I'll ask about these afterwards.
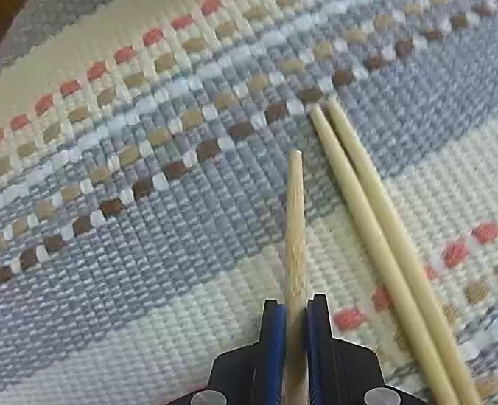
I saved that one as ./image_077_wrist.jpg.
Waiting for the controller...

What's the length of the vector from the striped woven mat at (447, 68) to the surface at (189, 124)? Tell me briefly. That's roughly 9.3cm.
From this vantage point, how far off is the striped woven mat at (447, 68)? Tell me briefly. The depth is 14.5cm.
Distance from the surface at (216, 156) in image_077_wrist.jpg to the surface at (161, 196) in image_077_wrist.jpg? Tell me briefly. Close to 2.2cm.
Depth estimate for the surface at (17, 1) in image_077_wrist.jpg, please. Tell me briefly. I'd say 31.6cm.
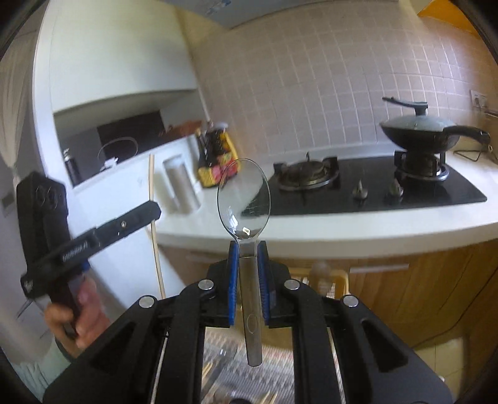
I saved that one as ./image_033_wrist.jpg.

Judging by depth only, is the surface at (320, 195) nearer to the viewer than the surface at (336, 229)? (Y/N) N
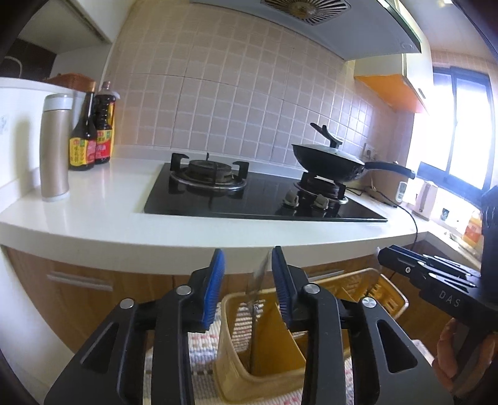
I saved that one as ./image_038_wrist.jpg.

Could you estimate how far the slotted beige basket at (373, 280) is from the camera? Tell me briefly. Estimated at 18.3cm.
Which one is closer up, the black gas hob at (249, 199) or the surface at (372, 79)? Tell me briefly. Going with the black gas hob at (249, 199).
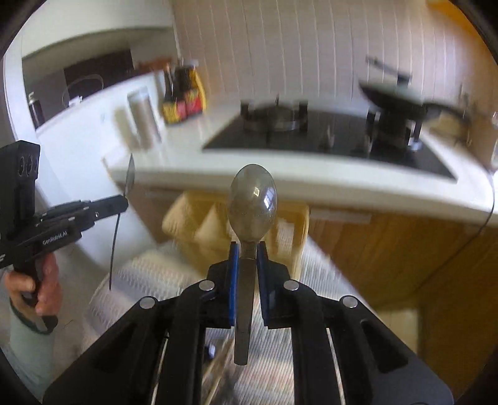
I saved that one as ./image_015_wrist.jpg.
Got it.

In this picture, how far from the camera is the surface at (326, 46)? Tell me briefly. 55.7cm.
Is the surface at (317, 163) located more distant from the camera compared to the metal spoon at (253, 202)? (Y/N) Y
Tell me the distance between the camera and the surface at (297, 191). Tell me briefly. Approximately 37.2cm.
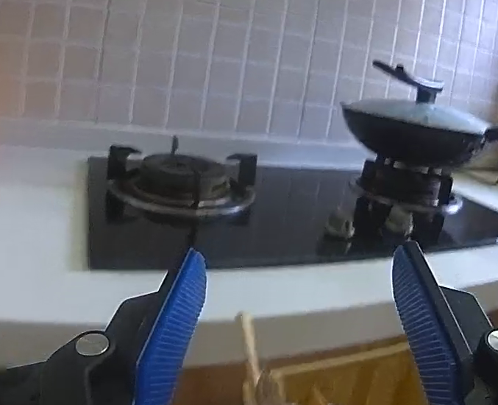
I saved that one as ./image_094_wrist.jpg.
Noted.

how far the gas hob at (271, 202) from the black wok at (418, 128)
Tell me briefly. Approximately 26.2cm.
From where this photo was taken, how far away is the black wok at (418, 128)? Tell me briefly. The camera is 68.2cm from the black wok at (418, 128).
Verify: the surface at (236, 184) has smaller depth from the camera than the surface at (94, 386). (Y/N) N
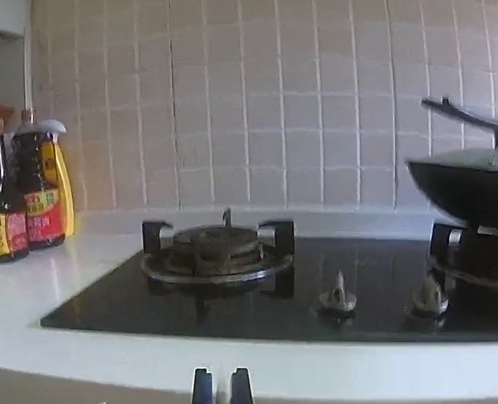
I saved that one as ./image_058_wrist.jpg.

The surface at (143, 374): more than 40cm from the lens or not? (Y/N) N
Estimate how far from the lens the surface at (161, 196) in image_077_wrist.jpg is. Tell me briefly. Roughly 14.9cm from the viewpoint.
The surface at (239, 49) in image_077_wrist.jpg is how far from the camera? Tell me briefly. That's 15.9cm.
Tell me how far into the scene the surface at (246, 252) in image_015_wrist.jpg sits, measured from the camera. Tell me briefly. The camera is 12.8cm from the surface at (246, 252) in image_015_wrist.jpg.
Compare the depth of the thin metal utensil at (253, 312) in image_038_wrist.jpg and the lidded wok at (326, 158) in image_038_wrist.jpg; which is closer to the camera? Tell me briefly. Should be the thin metal utensil.
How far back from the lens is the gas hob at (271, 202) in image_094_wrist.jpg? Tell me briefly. Depth: 70.1cm.
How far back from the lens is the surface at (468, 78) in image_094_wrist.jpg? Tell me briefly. It's about 114.0cm away.
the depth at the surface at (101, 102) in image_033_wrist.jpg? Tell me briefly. 46.4cm.
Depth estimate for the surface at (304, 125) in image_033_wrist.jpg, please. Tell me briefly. The depth is 80.7cm.
